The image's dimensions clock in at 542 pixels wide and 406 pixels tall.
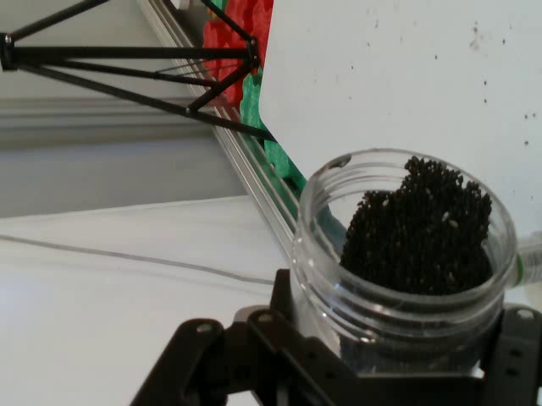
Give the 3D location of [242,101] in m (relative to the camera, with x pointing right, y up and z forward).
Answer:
(-0.061, 0.218, 1.099)

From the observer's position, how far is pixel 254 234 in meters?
0.955

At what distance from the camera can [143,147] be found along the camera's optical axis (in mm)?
1121

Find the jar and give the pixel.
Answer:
[407,262]

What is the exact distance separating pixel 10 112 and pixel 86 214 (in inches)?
12.33

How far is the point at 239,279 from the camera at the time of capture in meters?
0.858

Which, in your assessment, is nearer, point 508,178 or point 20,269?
point 508,178

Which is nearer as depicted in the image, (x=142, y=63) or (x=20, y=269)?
(x=20, y=269)

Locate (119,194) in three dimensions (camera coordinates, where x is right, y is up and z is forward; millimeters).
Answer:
(-289, 17, 983)

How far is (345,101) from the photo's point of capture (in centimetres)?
64.0

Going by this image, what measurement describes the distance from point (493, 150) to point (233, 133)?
72.8 centimetres

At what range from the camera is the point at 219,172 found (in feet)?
3.604

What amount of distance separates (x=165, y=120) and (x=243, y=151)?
0.240 m

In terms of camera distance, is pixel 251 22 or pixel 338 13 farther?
pixel 251 22

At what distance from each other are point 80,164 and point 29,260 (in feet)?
0.901

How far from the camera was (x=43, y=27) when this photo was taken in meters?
0.848

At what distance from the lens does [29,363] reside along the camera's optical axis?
2.263ft

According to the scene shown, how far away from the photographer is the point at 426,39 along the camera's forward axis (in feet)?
1.637
